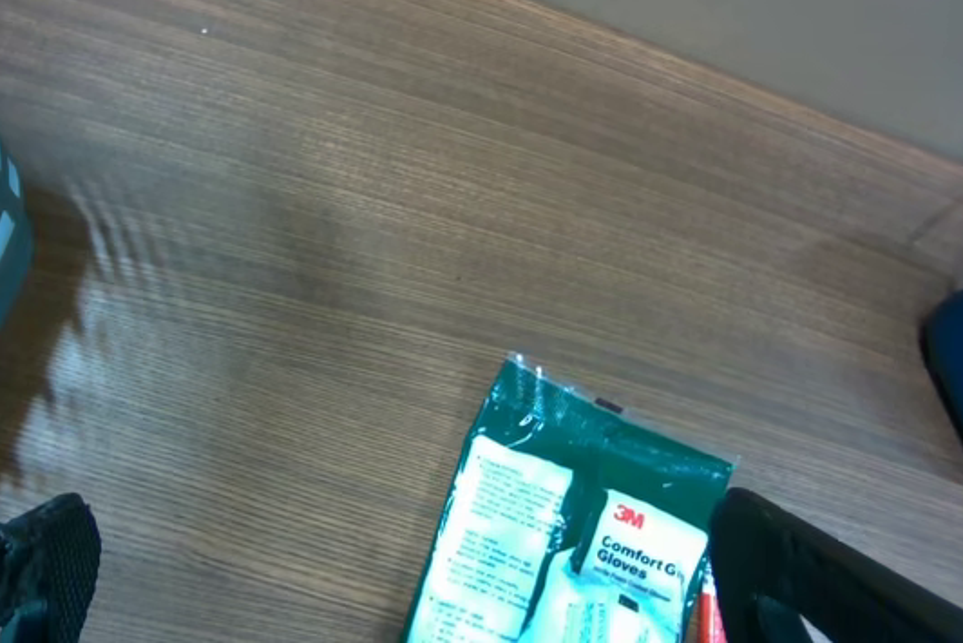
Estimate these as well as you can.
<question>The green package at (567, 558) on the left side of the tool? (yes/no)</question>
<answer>no</answer>
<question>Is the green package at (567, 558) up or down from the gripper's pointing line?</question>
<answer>down</answer>
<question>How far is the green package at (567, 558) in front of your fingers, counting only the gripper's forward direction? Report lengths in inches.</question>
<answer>5.2 inches</answer>
